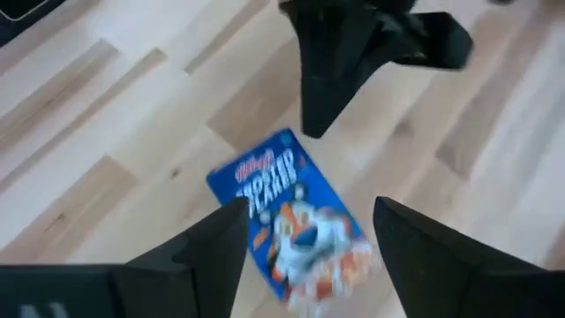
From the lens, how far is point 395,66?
282 mm

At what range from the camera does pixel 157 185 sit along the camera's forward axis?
9.27 inches

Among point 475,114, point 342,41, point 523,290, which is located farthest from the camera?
point 475,114

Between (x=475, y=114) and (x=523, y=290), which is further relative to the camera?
(x=475, y=114)

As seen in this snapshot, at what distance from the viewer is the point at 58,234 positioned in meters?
0.220

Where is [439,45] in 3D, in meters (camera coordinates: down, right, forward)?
(-0.072, 0.096, 0.177)

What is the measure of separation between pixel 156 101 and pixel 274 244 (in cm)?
16.7

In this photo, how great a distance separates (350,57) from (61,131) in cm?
24.2

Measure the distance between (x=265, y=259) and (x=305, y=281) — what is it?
0.029 meters

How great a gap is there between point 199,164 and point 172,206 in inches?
1.58

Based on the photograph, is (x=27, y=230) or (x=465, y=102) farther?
(x=465, y=102)

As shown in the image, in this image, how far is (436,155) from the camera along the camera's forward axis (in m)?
0.264

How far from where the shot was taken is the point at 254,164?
0.637 ft

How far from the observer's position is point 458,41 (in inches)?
7.00

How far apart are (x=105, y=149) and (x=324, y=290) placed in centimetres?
20.7

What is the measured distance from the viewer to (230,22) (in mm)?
277

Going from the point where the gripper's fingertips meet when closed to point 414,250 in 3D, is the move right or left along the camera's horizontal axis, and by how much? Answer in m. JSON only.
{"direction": "right", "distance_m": 0.025}

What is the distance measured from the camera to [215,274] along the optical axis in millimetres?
69

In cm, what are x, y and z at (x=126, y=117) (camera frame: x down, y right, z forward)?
(-3.7, -13.9, 24.6)

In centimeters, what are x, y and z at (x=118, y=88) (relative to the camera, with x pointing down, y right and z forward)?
(-6.3, -14.9, 25.2)

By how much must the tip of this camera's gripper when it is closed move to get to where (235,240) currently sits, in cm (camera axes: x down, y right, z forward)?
(0.5, -2.5, -2.5)

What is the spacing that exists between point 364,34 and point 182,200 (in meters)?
0.182

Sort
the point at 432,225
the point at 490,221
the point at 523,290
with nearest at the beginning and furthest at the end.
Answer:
the point at 523,290
the point at 432,225
the point at 490,221

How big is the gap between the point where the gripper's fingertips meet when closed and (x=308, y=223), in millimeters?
81

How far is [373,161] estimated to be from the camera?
25.7 centimetres

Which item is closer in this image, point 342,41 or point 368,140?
point 342,41

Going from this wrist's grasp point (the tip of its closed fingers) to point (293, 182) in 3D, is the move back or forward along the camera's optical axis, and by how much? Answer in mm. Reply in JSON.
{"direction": "forward", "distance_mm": 84}
